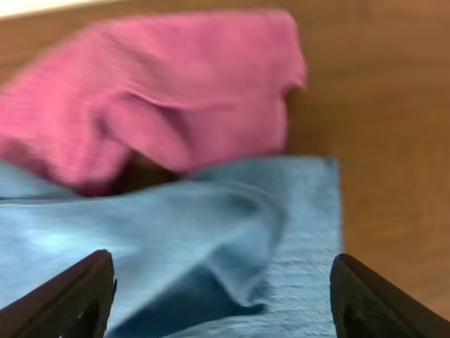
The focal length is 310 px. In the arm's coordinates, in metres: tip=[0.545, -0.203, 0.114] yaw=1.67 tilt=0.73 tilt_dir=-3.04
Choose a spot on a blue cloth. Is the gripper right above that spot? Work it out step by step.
Blue cloth: at (221, 240)
Spot straight below the gripper: (219, 269)
Offset right in the image: about 0.001 m
Offset up in the image: about 0.017 m
Image right, in the arm's axes = (cos(yaw), sin(yaw)) = (cos(1.67), sin(1.67)) = (-0.099, 0.995)
Image up, in the arm's axes = (-sin(yaw), cos(yaw)) = (-0.995, -0.099)
Move = offset right * image right + offset up * image up = 0.001 * (-0.099, 0.995) + 0.017 * (-0.995, -0.099) = (-0.017, -0.001) m
Goal = tip + move = (0.545, -0.203) + (-0.017, -0.001) = (0.528, -0.204) m
Length of the move = sqrt((-0.017)^2 + (-0.001)^2) = 0.017 m
Lined up (within 0.02 m)? 0.017 < 0.02, so yes
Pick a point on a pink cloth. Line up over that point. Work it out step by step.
Pink cloth: at (162, 86)
Spot straight below the gripper: (219, 269)
Offset right in the image: about -0.040 m
Offset up in the image: about 0.116 m
Image right, in the arm's axes = (cos(yaw), sin(yaw)) = (cos(1.67), sin(1.67)) = (-0.099, 0.995)
Image up, in the arm's axes = (-sin(yaw), cos(yaw)) = (-0.995, -0.099)
Move = offset right * image right + offset up * image up = -0.040 * (-0.099, 0.995) + 0.116 * (-0.995, -0.099) = (-0.111, -0.051) m
Goal = tip + move = (0.545, -0.203) + (-0.111, -0.051) = (0.434, -0.254) m
Length of the move = sqrt((-0.111)^2 + (-0.051)^2) = 0.122 m
Lined up before the move (within 0.02 m)? 0.122 >= 0.02, so no
